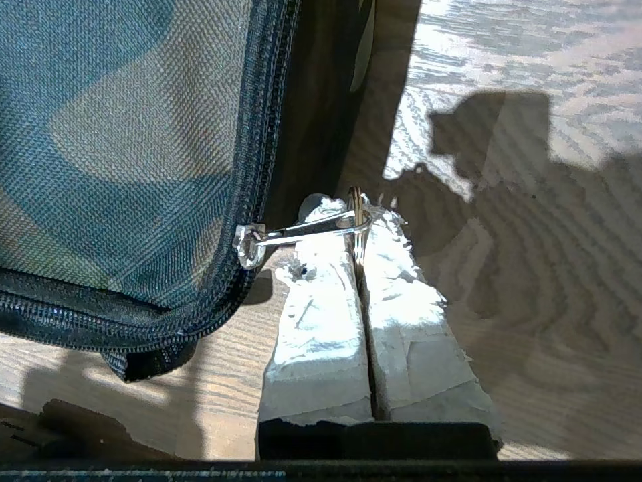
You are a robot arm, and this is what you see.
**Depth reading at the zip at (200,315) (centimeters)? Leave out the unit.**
12.0

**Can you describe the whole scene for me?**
A camouflage-patterned bag with dark zipped edges fills the upper left, resting on a wood-grained surface. From the bottom, two gripper fingers wrapped in scuffed whitish material pinch a metal ring linked to the bag's zip pull. Strong light falls across the scene and casts dark shadows on the right.

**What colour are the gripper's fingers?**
Whitish, with grey scuffs

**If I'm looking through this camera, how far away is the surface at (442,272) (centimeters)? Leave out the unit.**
28.1

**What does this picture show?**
A gripper with two pale, worn fingers is holding a ring attached to the zip pull of a camouflage bag on a wood-grained surface.

